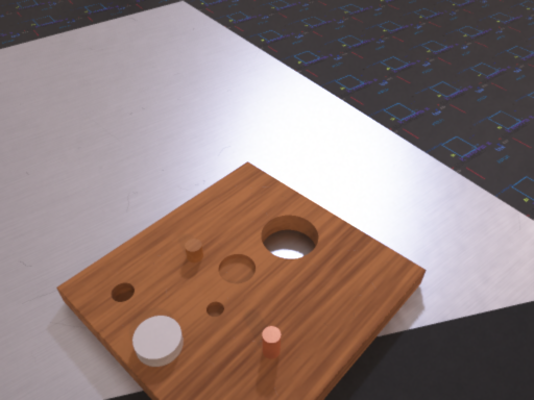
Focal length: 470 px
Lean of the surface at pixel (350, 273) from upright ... 90°
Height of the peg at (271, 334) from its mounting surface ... 0.7 in
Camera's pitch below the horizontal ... 44°
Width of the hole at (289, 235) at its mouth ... 1.7 in
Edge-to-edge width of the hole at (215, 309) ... 0.4 in
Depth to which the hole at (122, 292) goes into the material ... 0.4 in
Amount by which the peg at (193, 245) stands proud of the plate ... 0.5 in
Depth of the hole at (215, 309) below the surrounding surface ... 0.2 in
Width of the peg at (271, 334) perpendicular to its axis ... 0.4 in
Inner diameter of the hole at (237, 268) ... 1.0 in
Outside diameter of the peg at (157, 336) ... 1.1 in
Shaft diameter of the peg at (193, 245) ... 0.5 in
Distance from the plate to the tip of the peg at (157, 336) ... 0.4 in
